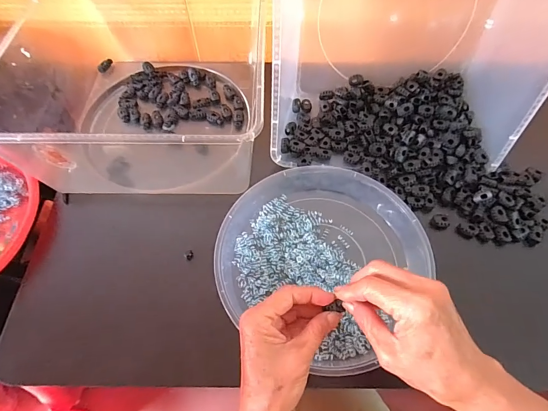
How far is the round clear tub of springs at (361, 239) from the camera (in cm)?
39.3
